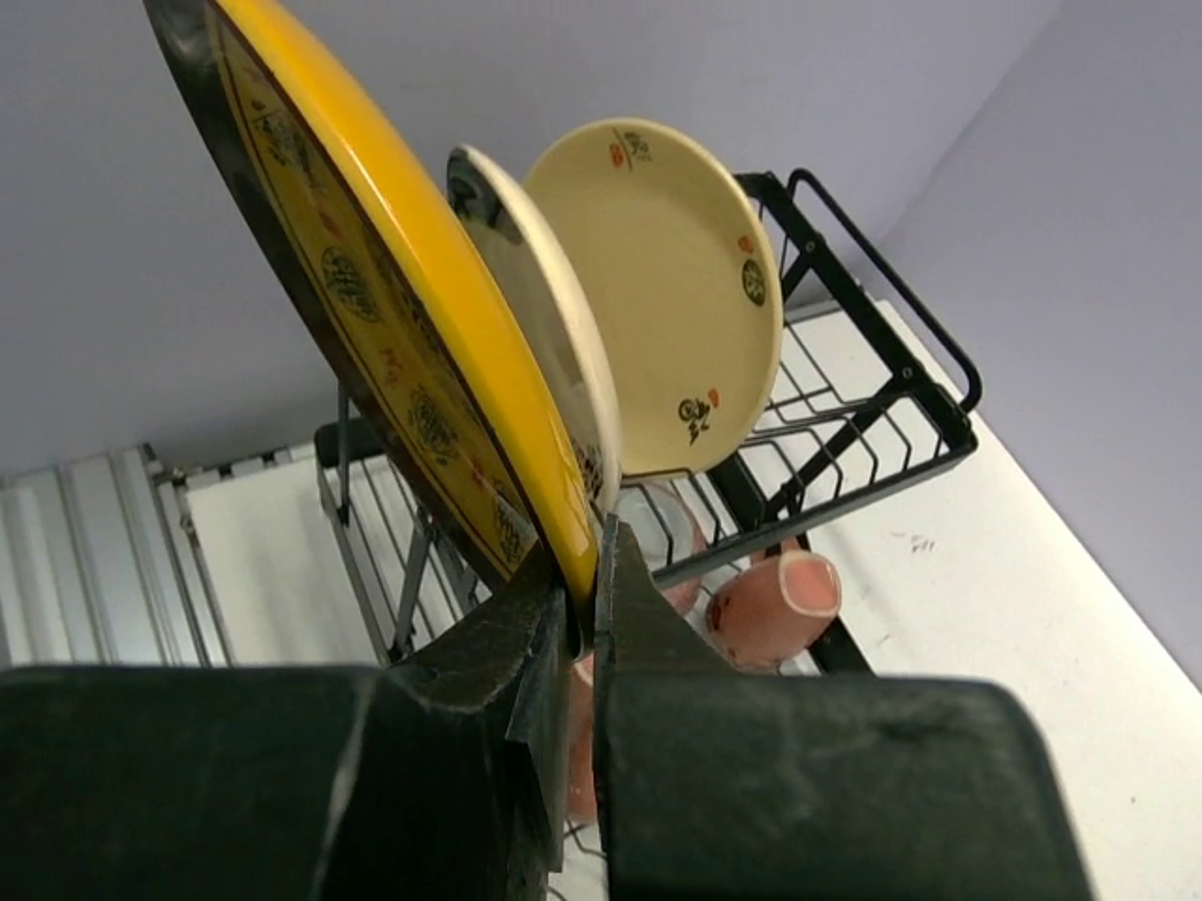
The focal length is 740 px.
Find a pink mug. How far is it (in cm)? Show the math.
Location: (778, 605)
Endpoints: (749, 569), (803, 651)
Apparent size = √((803 - 749)² + (651 - 569)²) = 98 px
Real size ≈ 6.1 cm
Depth = focal length × real size / apparent size = 740 × 6.1 / 98 = 46.1 cm
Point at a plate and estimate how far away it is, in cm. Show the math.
Location: (662, 235)
Endpoints: (614, 119), (729, 455)
Apparent size = √((729 - 614)² + (455 - 119)²) = 355 px
Real size ≈ 13.9 cm
Depth = focal length × real size / apparent size = 740 × 13.9 / 355 = 29.0 cm
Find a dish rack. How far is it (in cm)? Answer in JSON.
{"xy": [857, 423], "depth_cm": 43.0}
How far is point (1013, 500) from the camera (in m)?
0.70
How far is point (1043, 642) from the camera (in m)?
0.62
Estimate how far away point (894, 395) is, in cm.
39.8
